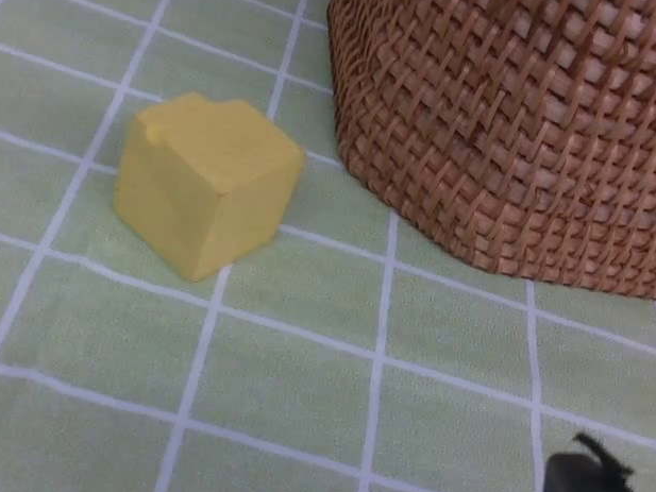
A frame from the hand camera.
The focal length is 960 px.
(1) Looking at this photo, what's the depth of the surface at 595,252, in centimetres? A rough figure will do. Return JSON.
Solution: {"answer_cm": 31}
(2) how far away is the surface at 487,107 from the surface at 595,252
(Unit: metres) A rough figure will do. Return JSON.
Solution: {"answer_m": 0.06}
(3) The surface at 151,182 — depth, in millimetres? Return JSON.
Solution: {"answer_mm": 259}
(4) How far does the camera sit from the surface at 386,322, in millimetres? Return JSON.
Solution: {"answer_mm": 281}
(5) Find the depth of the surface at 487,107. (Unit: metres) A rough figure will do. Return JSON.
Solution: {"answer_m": 0.28}
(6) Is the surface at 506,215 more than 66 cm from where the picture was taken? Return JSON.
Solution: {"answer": false}
